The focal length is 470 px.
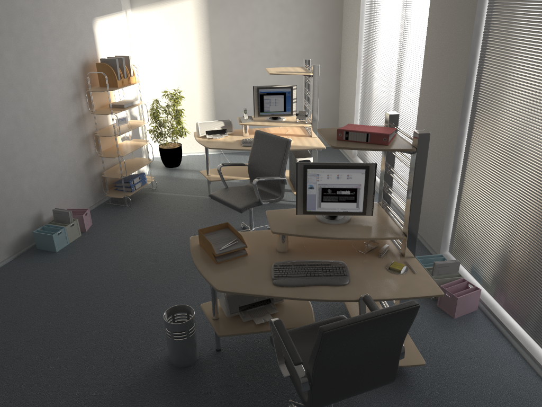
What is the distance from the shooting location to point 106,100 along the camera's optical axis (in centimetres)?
554

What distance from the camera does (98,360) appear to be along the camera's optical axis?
3285 mm

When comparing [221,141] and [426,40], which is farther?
[221,141]

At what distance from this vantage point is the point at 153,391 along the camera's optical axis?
302cm

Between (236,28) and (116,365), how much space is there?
16.6ft

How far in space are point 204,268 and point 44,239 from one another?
247 cm

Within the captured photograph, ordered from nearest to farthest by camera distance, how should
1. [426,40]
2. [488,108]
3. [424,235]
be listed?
[488,108]
[426,40]
[424,235]

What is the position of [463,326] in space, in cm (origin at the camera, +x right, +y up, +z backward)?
(146, -93, -355)

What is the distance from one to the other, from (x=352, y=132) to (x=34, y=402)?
8.56 ft

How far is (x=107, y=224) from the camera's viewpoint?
522cm

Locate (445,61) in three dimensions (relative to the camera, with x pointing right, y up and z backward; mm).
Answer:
(1504, 1222, -4036)

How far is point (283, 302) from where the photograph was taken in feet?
11.1

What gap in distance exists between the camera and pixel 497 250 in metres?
3.61

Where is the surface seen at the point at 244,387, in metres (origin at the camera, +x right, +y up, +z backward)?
(-0.17, -1.19, -3.04)

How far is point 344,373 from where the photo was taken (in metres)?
2.22

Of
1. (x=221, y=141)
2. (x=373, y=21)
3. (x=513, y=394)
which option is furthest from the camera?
(x=373, y=21)

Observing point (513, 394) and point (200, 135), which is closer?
point (513, 394)

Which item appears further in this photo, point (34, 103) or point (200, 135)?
point (200, 135)

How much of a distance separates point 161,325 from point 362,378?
73.1 inches

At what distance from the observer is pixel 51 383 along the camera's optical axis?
3.10 metres

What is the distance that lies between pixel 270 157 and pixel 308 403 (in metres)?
2.71

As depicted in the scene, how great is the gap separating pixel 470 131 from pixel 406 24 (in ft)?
5.45

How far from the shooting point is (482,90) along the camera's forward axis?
12.0 feet
